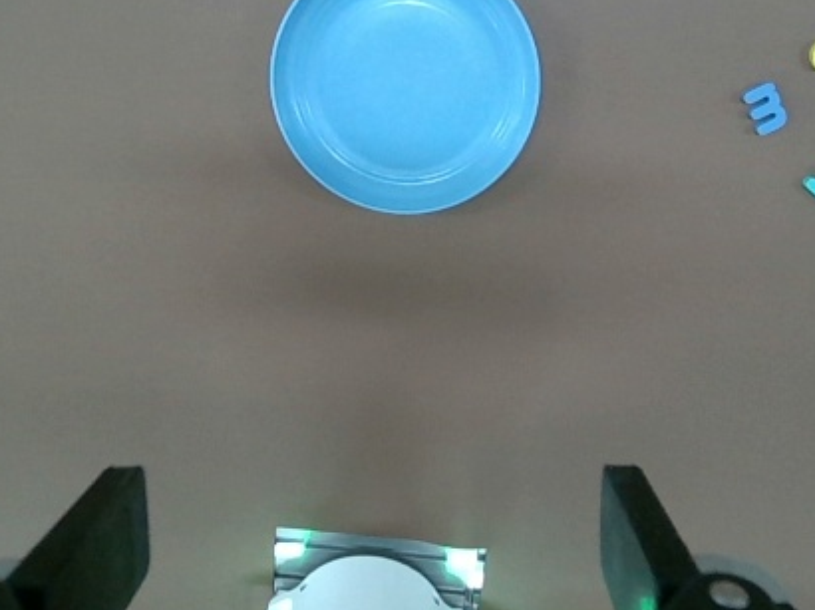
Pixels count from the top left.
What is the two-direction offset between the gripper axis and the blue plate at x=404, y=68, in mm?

Left: 6 millimeters and up: 118 millimeters.

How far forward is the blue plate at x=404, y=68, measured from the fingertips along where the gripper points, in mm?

429 millimeters.

